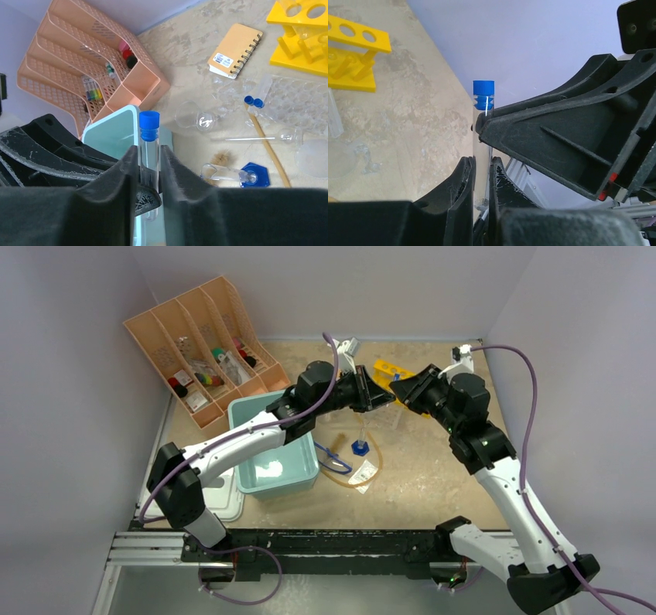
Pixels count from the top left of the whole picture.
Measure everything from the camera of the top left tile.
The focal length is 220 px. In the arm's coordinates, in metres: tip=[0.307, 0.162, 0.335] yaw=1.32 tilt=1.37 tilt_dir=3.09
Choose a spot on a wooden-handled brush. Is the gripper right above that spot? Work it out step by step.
Wooden-handled brush: at (266, 146)
Where the gripper would land: (289, 187)
Error right in the image: about -0.020 m
Error up in the image: about 0.073 m
Image right, in the arm's axes = (cos(yaw), sin(yaw)) = (cos(1.32), sin(1.32)) = (0.248, 0.969)
Image up, in the arm's axes = (-sin(yaw), cos(yaw)) = (-0.969, 0.248)
Move = error right * image right + error up * image up = -0.020 * (0.248, 0.969) + 0.073 * (-0.969, 0.248) = (-0.076, -0.001) m
Target = tip + move = (0.307, 0.162) + (-0.076, -0.001) = (0.231, 0.161) m
Length of the move = sqrt((-0.076)^2 + (-0.001)^2) = 0.076 m
Lined up (within 0.02 m)? 0.076 >= 0.02, so no
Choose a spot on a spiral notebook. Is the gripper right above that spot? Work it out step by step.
Spiral notebook: at (235, 51)
Where the gripper would land: (289, 187)
Error right in the image: about -0.037 m
Error up in the image: about 0.284 m
Image right, in the arm's axes = (cos(yaw), sin(yaw)) = (cos(1.32), sin(1.32)) = (0.248, 0.969)
Image up, in the arm's axes = (-sin(yaw), cos(yaw)) = (-0.969, 0.248)
Move = error right * image right + error up * image up = -0.037 * (0.248, 0.969) + 0.284 * (-0.969, 0.248) = (-0.284, 0.035) m
Target = tip + move = (0.307, 0.162) + (-0.284, 0.035) = (0.023, 0.197) m
Length of the move = sqrt((-0.284)^2 + 0.035^2) = 0.286 m
Lined up (within 0.02 m)? 0.286 >= 0.02, so no
